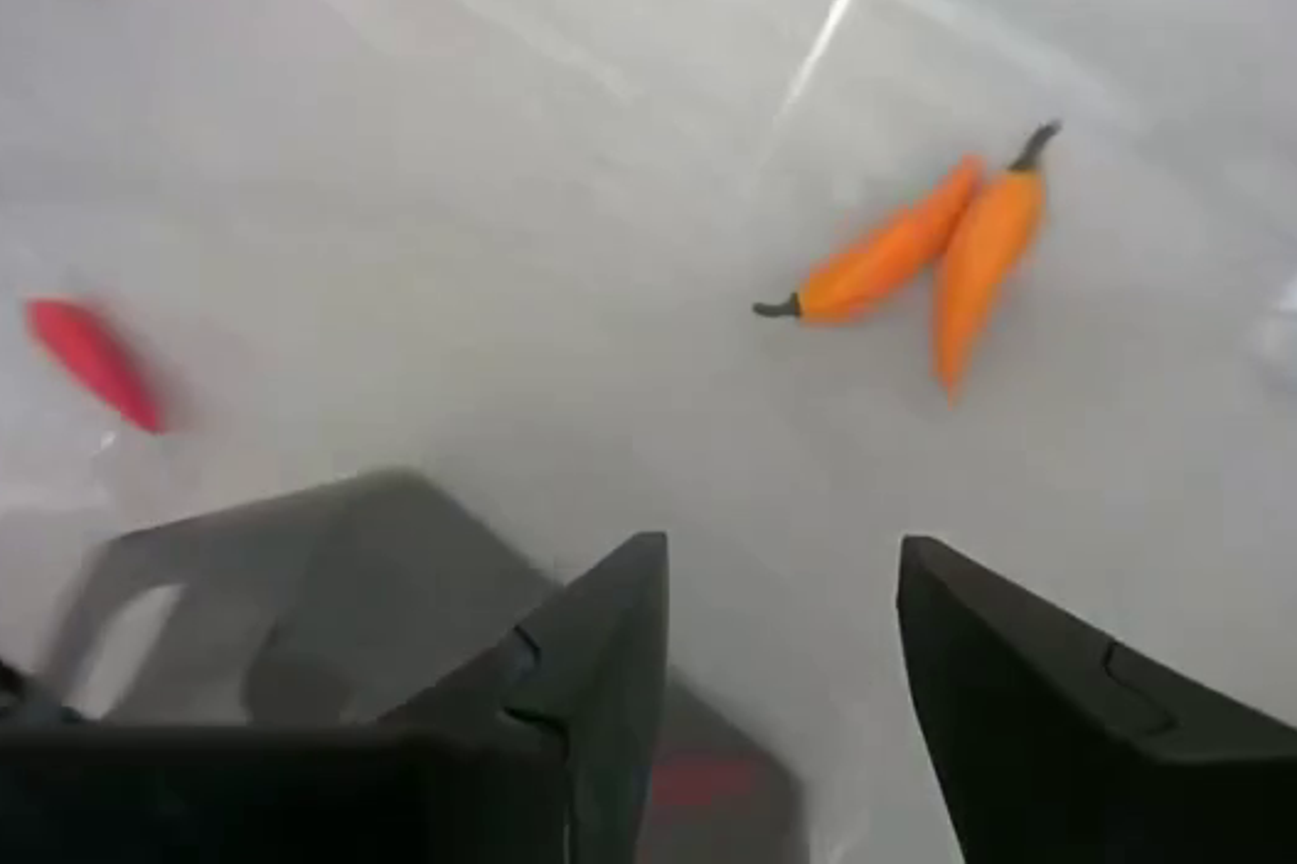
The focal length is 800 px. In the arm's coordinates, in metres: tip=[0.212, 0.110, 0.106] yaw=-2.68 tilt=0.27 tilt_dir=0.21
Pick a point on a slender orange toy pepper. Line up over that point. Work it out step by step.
Slender orange toy pepper: pixel (867, 272)
Where the gripper would land: (866, 380)
Gap right in the picture ≈ -0.001 m
Gap up in the picture ≈ 0.030 m
Picture right, in the arm's axes = (cos(yaw), sin(yaw)) = (cos(-2.68), sin(-2.68)) = (-0.895, -0.445)
Picture up, in the arm's axes = (-sin(yaw), cos(yaw)) = (0.445, -0.895)
Move = gap right * picture right + gap up * picture up = -0.001 * (-0.895, -0.445) + 0.030 * (0.445, -0.895) = (0.014, -0.026) m
New position = tip + move = (0.212, 0.110) + (0.014, -0.026) = (0.226, 0.084) m
Length of the move = sqrt(0.014^2 + (-0.026)^2) = 0.030 m
Already lined up (within 0.02 m)? 0.030 >= 0.02, so no
